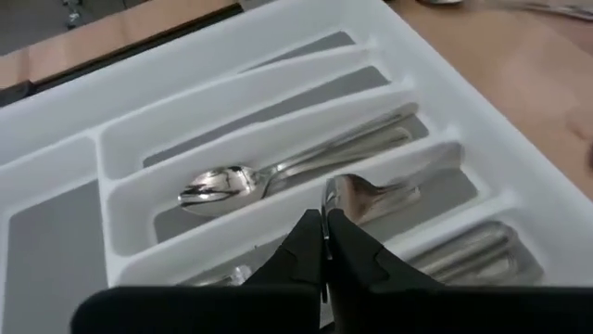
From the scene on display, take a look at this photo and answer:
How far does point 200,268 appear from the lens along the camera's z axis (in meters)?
0.210

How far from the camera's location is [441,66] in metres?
0.221

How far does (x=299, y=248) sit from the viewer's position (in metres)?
0.072

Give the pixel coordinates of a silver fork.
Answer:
(372,193)

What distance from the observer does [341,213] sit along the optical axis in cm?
9.8

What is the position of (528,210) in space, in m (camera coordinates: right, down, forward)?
(0.146, 0.025, 0.189)

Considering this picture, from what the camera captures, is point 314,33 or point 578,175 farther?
point 314,33

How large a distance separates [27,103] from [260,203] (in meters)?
0.240

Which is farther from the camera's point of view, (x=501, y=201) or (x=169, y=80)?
(x=169, y=80)

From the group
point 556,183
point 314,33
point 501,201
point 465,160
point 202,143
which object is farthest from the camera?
point 314,33

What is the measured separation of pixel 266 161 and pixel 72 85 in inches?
7.52

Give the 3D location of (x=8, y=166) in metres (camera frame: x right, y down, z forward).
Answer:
(-0.233, -0.003, 0.239)

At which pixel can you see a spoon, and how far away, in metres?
[222, 182], 0.220 metres

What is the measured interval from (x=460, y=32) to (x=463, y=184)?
17.2cm

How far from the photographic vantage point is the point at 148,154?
0.889 ft

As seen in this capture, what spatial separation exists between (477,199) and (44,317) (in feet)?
1.047

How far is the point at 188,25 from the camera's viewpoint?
340mm

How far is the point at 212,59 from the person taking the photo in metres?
0.294

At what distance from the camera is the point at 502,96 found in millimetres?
254
